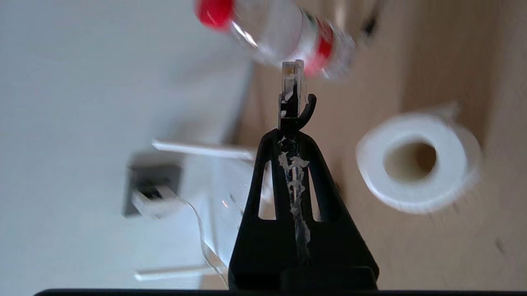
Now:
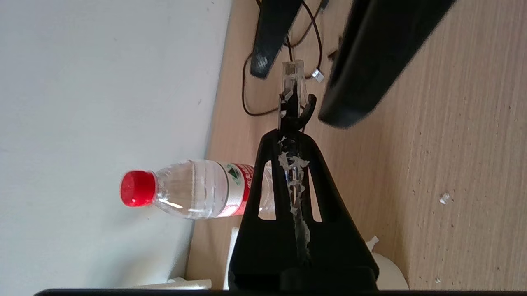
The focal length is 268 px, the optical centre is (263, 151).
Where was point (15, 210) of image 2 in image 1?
[83, 47]
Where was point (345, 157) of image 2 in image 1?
[437, 13]
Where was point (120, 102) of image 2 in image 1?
out of view
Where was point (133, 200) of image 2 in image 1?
[208, 14]
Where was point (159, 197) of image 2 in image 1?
[233, 20]
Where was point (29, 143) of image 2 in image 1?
out of view
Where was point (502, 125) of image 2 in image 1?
out of view
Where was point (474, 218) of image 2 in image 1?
out of view
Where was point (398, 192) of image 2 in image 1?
[501, 51]
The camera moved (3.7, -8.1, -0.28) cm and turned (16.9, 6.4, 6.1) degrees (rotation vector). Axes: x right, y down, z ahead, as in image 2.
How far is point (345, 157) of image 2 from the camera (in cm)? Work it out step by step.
Same point in image 1: (437, 13)
Lens distortion: small
Corrected for the turn = (437, 13) rotated by (-16.9, -6.4, -6.1) degrees = (373, 94)
Parallax in y = 94 - 157 = -63 px
Pixels from centre = 94 - 151 = -57 px
Depth = (focal length × move down - pixels from centre × move ahead) / parallax = (268 × (-8.1) - (-57) × (-0.28)) / (-63) = (-2170.8 - 15.96) / (-63) = -2186.76 / (-63) = 34.7 cm
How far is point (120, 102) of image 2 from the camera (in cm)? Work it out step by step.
Same point in image 1: out of view, so can't triangulate
Depth ≈ 40.6 cm
